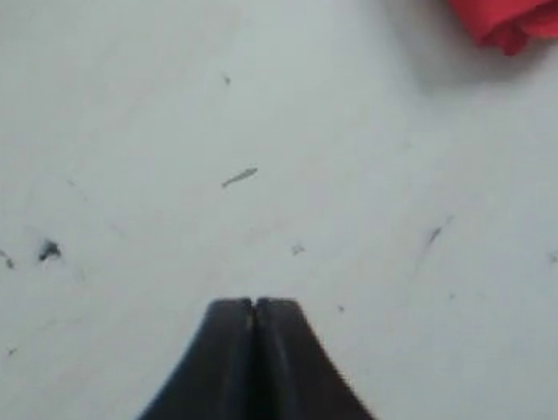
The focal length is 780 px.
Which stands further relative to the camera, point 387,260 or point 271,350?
point 387,260

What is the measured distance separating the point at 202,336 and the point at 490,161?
0.664 ft

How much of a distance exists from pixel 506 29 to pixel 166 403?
24.2cm

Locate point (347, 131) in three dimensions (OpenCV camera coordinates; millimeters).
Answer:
(25, -28, 281)

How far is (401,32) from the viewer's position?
29.6 cm

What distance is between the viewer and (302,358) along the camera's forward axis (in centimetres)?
9.7

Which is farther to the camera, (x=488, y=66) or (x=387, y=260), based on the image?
(x=488, y=66)

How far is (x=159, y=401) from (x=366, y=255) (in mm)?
186

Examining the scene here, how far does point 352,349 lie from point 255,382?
16.3cm

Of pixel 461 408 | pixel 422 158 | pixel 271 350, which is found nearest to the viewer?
pixel 271 350

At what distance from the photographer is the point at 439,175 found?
279 millimetres

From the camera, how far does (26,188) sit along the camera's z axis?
0.865 feet

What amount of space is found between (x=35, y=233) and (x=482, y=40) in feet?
0.576

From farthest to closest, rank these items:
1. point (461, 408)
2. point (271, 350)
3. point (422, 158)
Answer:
point (422, 158) → point (461, 408) → point (271, 350)

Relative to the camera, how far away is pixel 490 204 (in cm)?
27.7

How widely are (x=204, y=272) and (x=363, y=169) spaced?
0.220 ft

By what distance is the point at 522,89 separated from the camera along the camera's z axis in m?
0.293

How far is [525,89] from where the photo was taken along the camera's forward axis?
29.3cm

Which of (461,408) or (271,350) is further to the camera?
(461,408)

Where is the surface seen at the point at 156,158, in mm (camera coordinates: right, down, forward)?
(-43, -18, 271)

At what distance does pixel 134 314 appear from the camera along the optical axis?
0.254 metres

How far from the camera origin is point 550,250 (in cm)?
27.4

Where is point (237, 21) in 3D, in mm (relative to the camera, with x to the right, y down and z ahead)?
(-16, -71, 291)
